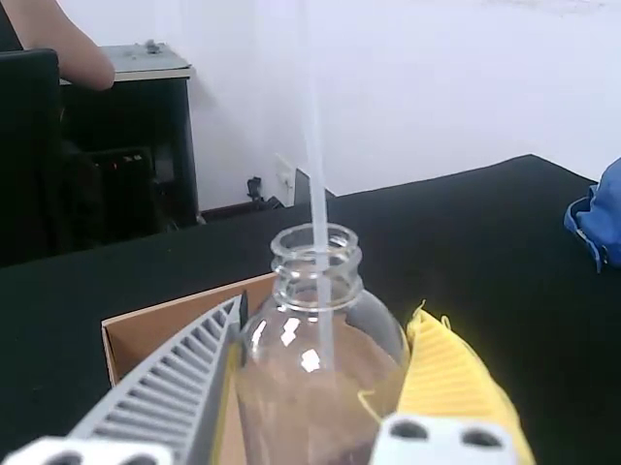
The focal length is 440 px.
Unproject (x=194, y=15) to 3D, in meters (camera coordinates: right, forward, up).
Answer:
(-0.372, 1.578, 0.753)

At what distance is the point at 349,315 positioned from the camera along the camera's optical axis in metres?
0.11

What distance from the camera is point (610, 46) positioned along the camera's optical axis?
2.213 feet

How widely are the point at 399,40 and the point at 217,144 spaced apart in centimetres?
94.3

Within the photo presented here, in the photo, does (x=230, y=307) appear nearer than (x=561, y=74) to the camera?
Yes

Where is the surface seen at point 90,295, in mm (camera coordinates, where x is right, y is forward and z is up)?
(-202, 430, -66)

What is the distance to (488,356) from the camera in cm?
36.6

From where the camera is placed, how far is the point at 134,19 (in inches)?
61.01

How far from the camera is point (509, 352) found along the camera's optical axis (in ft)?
1.22

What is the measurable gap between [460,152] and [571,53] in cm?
27.5

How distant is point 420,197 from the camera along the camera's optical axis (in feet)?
2.11

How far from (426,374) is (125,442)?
0.207 ft

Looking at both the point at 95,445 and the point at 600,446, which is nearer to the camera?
the point at 95,445

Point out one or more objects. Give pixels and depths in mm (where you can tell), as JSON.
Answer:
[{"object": "thin translucent dip tube", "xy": [314, 185]}, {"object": "bottle", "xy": [314, 339], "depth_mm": 106}]

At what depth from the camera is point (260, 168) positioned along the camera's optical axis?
1889mm

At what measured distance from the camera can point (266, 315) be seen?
0.374 ft

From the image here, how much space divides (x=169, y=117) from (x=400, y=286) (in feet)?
4.33
